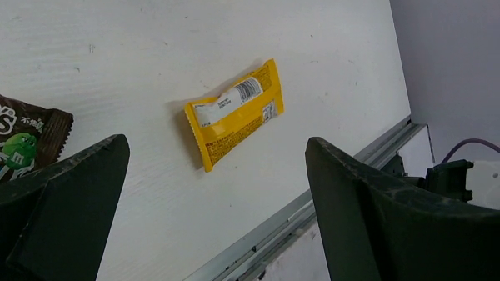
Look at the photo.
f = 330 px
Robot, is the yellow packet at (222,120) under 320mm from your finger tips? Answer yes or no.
Yes.
